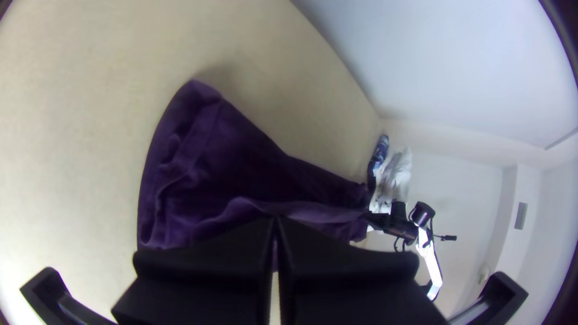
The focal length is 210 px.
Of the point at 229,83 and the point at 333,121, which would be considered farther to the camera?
the point at 333,121

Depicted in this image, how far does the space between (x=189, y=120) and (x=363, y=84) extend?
2.733ft

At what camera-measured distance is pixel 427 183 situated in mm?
1576

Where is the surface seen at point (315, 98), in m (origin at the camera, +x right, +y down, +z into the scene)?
(0.068, -0.114, 0.331)

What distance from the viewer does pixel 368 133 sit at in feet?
2.017

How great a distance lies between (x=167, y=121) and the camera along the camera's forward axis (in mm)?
157

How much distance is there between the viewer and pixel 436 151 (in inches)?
56.45

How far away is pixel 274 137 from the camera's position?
26.8cm

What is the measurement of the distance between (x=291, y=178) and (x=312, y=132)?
0.382 ft

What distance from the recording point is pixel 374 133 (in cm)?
67.4

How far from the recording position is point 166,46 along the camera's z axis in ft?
0.459

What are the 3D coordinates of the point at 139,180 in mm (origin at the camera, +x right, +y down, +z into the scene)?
(-112, 11, 147)

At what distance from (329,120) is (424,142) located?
1.307 meters

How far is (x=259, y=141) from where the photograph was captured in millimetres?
219

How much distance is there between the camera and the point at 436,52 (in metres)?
0.395

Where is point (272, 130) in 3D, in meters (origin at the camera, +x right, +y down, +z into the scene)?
(-0.002, -0.046, 0.262)

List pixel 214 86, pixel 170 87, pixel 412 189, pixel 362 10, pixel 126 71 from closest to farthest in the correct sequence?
pixel 126 71, pixel 170 87, pixel 214 86, pixel 362 10, pixel 412 189

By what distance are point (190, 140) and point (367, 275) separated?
154mm

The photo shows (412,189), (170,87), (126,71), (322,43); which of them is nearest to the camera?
(126,71)

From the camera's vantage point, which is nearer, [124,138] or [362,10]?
[124,138]

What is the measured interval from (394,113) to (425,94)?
1.175ft

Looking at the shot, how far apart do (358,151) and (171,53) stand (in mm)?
523

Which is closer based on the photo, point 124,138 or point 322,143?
point 124,138
